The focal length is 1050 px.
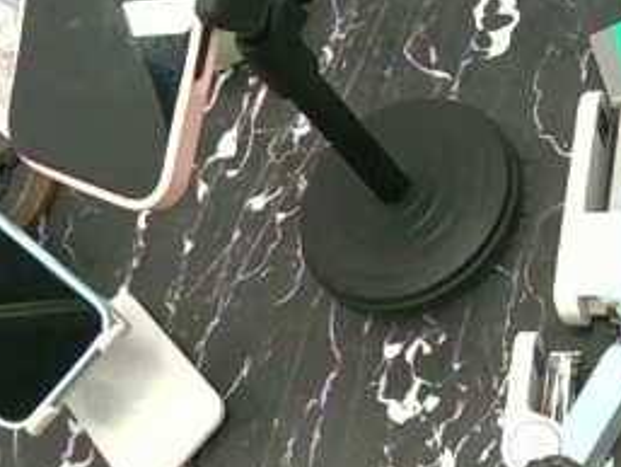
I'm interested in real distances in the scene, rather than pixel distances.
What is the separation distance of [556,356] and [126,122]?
0.201 m

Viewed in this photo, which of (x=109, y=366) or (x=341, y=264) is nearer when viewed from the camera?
(x=341, y=264)

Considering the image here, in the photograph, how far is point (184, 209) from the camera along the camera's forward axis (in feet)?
1.936

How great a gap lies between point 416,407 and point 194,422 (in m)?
0.115

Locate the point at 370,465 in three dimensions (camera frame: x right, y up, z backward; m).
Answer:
(0.027, -0.104, -0.463)

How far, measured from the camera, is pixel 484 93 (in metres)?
0.527

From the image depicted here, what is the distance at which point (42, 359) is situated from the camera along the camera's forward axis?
1.564 feet

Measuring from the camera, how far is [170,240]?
1.917 ft

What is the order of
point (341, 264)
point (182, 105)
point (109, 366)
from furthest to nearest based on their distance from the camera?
1. point (109, 366)
2. point (341, 264)
3. point (182, 105)

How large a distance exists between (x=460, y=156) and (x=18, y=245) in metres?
0.207

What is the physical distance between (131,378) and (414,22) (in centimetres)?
23.9

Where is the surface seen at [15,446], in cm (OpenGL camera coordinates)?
(-16.4, -11.8, -57.0)

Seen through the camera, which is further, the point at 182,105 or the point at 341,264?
the point at 341,264

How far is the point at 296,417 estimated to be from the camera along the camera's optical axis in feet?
1.618

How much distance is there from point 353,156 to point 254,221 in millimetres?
113

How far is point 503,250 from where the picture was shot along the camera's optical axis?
481 mm

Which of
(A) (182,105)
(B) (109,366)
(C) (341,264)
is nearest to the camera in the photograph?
(A) (182,105)

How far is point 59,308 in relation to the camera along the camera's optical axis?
47.6 centimetres

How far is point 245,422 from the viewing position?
505 mm

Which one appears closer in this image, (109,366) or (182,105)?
(182,105)

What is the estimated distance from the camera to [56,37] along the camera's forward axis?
34.1cm

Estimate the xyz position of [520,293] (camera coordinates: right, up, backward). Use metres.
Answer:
(0.093, -0.027, -0.467)

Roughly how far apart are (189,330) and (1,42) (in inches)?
12.07
